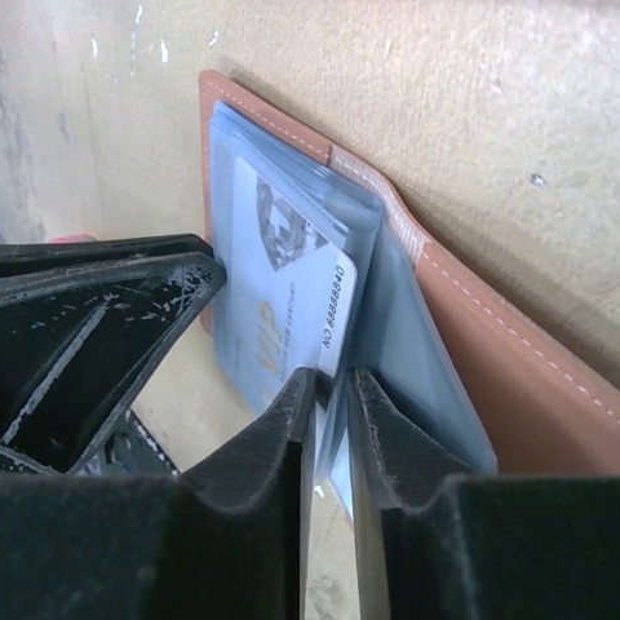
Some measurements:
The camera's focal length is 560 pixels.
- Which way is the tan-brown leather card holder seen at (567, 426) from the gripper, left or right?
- Right.
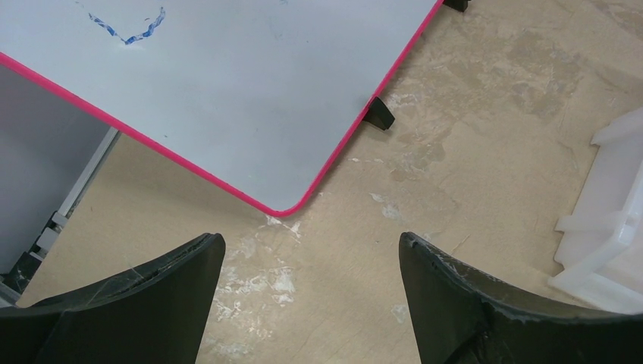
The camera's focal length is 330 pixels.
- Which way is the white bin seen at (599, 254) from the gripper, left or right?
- Right.
